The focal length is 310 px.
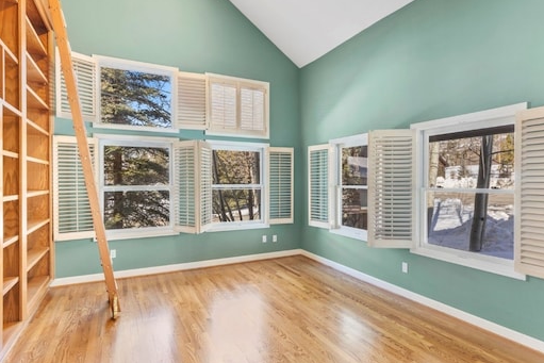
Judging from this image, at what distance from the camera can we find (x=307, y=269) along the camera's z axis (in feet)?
15.4

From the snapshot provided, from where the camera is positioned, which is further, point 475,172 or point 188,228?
point 188,228

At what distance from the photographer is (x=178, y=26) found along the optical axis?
4.72m

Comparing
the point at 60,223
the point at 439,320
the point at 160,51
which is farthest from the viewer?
the point at 160,51

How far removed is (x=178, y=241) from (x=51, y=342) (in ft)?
7.09

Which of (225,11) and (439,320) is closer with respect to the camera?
(439,320)

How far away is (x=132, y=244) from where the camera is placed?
4404 millimetres

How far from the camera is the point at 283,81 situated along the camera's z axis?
217 inches

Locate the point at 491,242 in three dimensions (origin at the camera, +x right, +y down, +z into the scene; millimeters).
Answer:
(2060, 571, 2877)

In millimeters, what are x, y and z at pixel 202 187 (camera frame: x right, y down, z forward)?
(-1013, 97, 4559)

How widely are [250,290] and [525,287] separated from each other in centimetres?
275

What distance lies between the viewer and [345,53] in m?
4.54

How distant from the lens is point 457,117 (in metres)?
3.03

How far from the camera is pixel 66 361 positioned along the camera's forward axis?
235 centimetres

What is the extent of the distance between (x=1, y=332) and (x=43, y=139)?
2.23 m

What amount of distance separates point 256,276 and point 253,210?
1.29m

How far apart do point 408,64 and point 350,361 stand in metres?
3.15

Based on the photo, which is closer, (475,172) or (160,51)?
(475,172)

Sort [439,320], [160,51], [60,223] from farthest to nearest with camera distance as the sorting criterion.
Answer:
[160,51]
[60,223]
[439,320]

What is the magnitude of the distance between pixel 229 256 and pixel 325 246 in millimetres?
1565

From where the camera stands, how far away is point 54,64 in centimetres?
379

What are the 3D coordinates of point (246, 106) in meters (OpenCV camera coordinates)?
(-0.42, -1.23, 5.16)

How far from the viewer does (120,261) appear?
4335 mm
